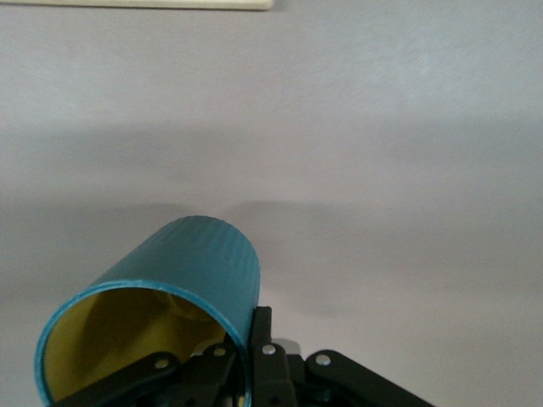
The spot at pixel column 221, row 177 from the spot at pixel column 454, row 25, distance? Use centimetres. Use a full sentence. Answer: The estimated distance from the spot at pixel column 454, row 25 to the spot at pixel column 221, row 177 is 20 centimetres.
Looking at this photo, what's the depth of the spot at pixel column 13, row 192? Use centimetres. Use a full sentence. Answer: The depth of the spot at pixel column 13, row 192 is 25 centimetres.
Between the spot at pixel column 299, row 288 and the spot at pixel column 389, row 386, which is at greater depth? Use a full sentence. Answer: Given the spot at pixel column 299, row 288 and the spot at pixel column 389, row 386, the farther one from the lens is the spot at pixel column 299, row 288.
how far away is the spot at pixel column 454, row 25 from the camera in this shot
Use centimetres. Use a full sentence. Answer: The camera's distance to the spot at pixel column 454, row 25 comes out to 23 centimetres.
